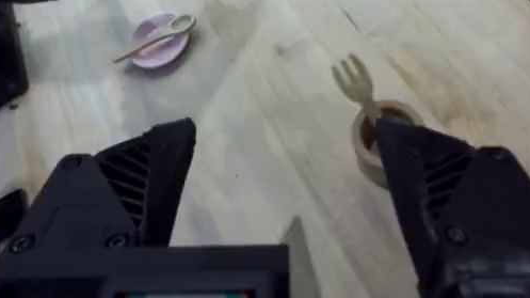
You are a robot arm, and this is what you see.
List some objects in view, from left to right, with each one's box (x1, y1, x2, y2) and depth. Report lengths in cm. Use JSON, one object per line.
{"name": "wooden spoon", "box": [113, 15, 196, 63], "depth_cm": 46.2}
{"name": "pink plate", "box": [131, 13, 189, 68], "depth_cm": 46.2}

